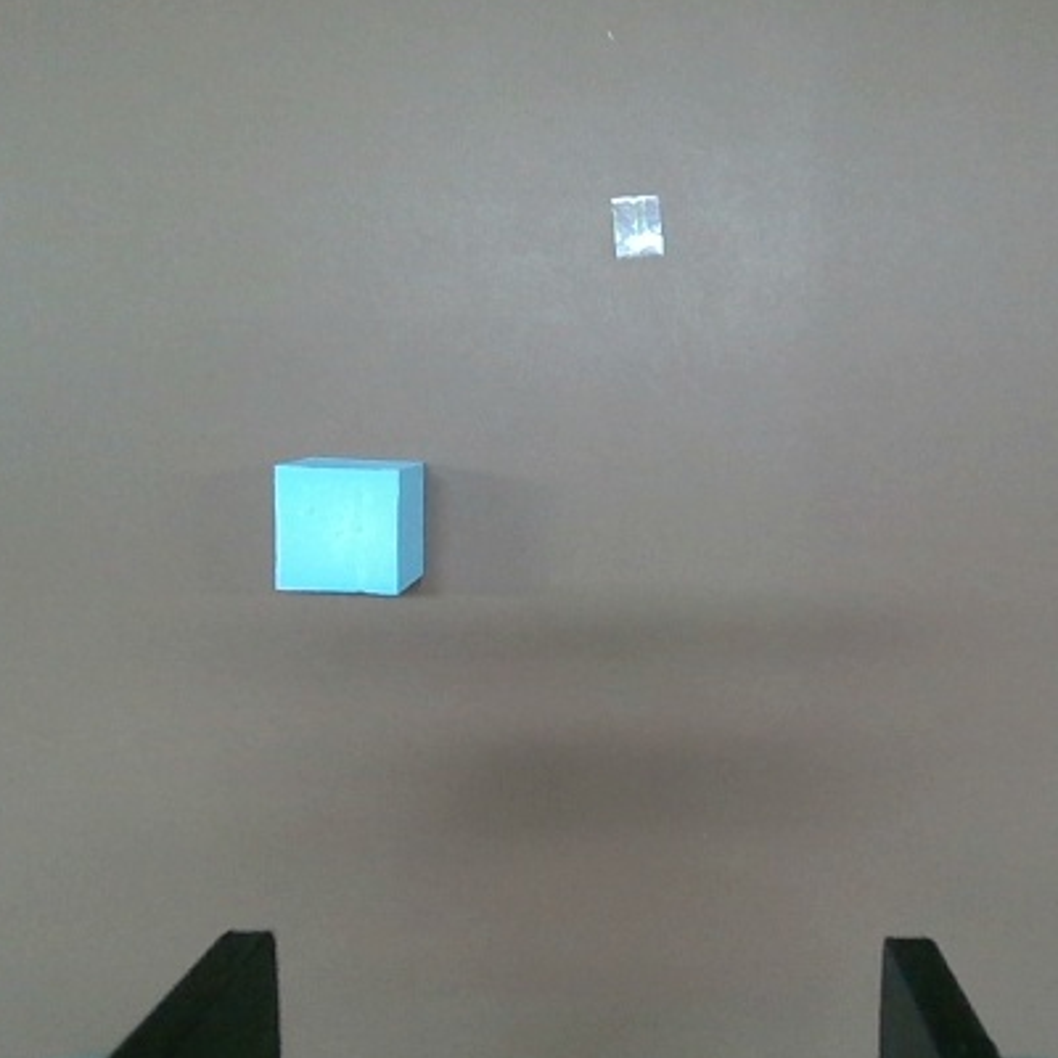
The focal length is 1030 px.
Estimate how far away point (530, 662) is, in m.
0.564
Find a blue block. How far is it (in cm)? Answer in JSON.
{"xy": [350, 517], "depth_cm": 49.5}
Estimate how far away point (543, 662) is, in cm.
56.4
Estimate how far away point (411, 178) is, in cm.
51.4
